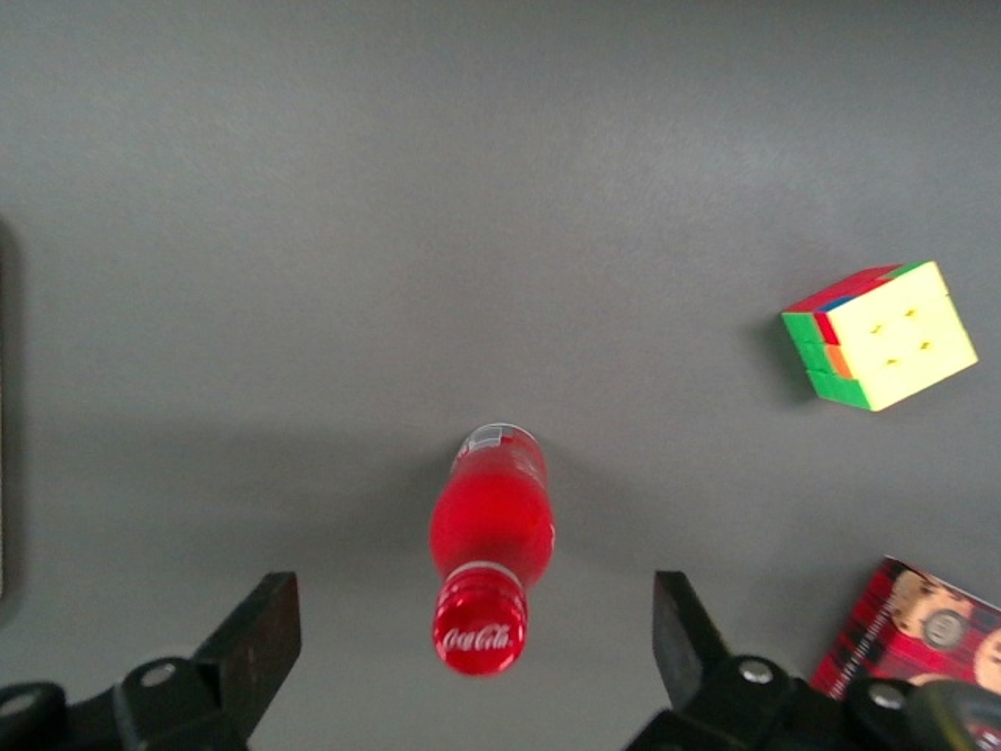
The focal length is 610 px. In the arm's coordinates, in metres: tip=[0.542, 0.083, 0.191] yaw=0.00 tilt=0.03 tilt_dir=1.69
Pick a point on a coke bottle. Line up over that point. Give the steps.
Coke bottle: at (490, 546)
Where the gripper would land: (486, 482)
Error right in the image ≈ 0.002 m
Error up in the image ≈ -0.014 m
Image right, in the arm's axes = (cos(yaw), sin(yaw)) = (cos(0.00), sin(0.00)) = (1.000, 0.000)
Image up, in the arm's axes = (-sin(yaw), cos(yaw)) = (0.000, 1.000)
Move = error right × image right + error up × image up = 0.002 × (1.000, 0.000) + (-0.014) × (0.000, 1.000) = (0.002, -0.014) m
Target = tip + move = (0.542, 0.083) + (0.002, -0.014) = (0.544, 0.069) m
Length of the move = √(0.002² + (-0.014)²) = 0.014 m
Lined up to begin with (within 0.02 m)? 0.014 < 0.02, so yes
